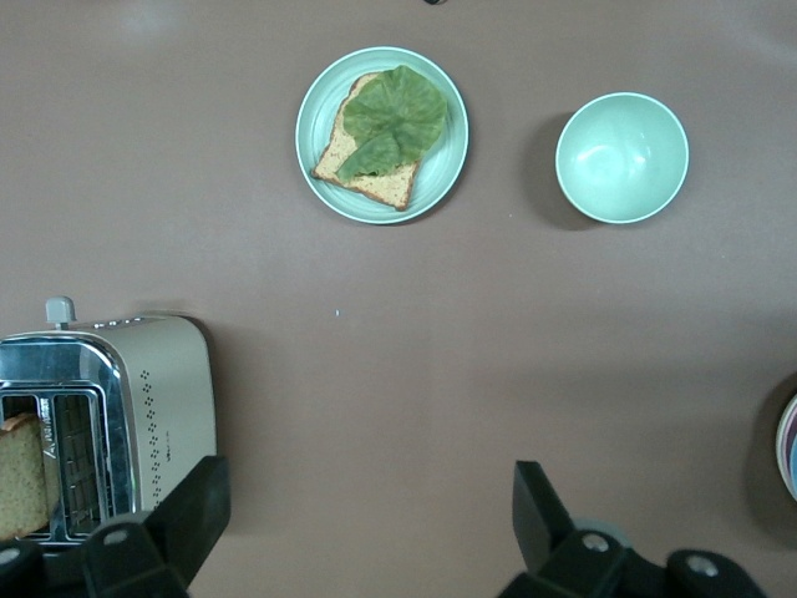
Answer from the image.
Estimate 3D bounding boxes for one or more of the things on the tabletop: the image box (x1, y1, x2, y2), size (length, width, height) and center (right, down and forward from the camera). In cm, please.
mint green bowl: [555, 92, 689, 224], [13.1, 13.0, 4.6], [24.0, -15.0, 52.9] cm
mint green plate: [295, 46, 468, 224], [19.7, 19.5, 1.8], [-2.0, -18.8, 56.5] cm

